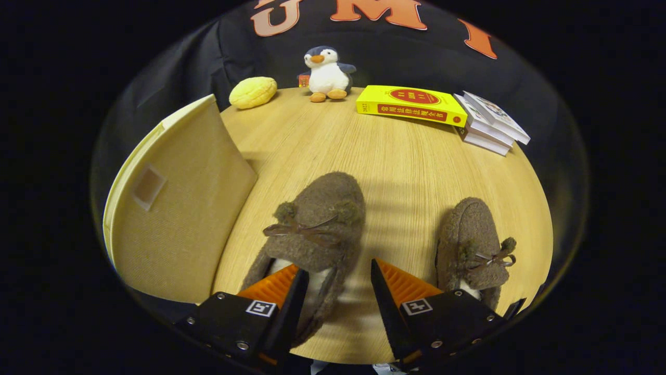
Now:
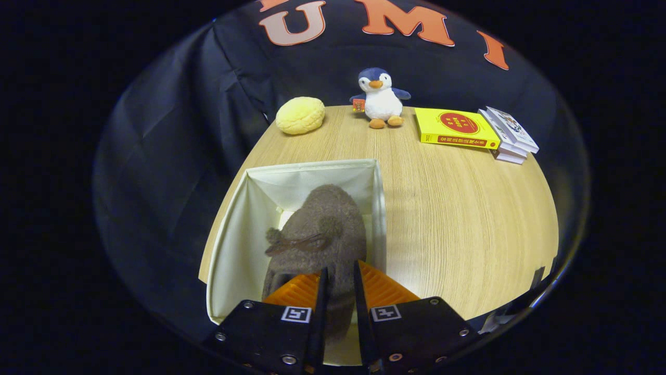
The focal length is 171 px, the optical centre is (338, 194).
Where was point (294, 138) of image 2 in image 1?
[241, 112]
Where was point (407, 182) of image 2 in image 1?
[313, 147]
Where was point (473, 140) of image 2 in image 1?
[426, 111]
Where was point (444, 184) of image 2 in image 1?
[363, 153]
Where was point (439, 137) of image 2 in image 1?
[379, 106]
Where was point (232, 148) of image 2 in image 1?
hidden
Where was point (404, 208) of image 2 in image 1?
[292, 174]
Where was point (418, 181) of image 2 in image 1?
[327, 147]
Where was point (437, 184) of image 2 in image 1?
[352, 152]
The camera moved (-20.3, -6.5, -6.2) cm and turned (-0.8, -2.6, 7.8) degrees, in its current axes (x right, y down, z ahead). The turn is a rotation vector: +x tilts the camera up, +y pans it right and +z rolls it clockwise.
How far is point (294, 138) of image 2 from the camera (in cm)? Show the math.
In image 1: (241, 112)
Lens distortion: too large to triangulate
Depth by eye: about 52.2 cm
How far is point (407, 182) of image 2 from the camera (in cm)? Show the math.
In image 1: (313, 147)
Lens distortion: too large to triangulate
Depth by eye: about 36.7 cm
